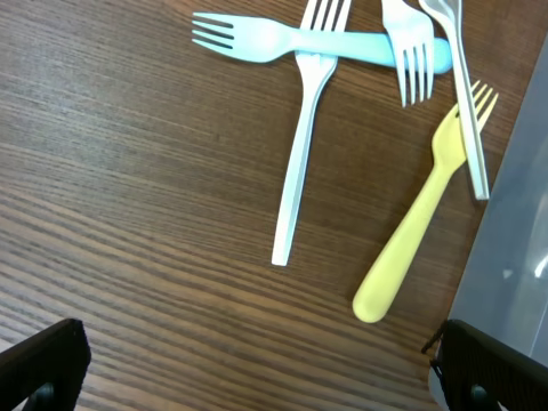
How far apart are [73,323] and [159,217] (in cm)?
12.3

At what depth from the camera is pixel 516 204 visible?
24.2cm

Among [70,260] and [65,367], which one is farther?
[70,260]

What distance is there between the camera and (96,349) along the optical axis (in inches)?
8.07

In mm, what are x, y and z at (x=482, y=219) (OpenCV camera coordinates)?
(133, 9, 238)

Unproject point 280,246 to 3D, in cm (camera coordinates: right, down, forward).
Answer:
(0.3, 2.4, 21.9)

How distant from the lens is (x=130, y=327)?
0.208 m

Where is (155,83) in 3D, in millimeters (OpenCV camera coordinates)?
(-67, -69, 208)

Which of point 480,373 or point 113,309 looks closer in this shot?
point 480,373

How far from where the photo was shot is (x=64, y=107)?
201 millimetres

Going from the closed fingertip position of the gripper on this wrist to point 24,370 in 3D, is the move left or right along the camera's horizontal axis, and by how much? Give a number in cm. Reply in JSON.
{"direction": "left", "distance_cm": 4.5}

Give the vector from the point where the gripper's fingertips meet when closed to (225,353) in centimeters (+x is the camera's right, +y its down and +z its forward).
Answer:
(-2.5, 5.3, 12.1)

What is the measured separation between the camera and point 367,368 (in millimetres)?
228

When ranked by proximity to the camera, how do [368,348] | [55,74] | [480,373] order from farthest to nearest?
1. [368,348]
2. [55,74]
3. [480,373]

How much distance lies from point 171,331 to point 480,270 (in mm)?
195

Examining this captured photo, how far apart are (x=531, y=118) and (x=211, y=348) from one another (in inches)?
9.80

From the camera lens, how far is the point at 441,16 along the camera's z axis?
0.229m

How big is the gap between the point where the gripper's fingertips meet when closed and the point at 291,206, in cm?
12.8

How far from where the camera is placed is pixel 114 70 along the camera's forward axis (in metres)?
0.205

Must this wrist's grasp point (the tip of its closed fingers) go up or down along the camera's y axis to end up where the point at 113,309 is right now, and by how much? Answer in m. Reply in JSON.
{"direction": "down", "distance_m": 0.025}

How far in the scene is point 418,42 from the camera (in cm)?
22.0

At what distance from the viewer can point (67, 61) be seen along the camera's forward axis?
0.201 meters

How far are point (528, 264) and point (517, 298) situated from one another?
23 millimetres

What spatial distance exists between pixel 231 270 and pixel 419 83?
161 millimetres

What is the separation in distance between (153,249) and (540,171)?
25.0 centimetres

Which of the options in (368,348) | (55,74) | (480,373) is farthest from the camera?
(368,348)

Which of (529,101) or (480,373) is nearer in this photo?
(480,373)
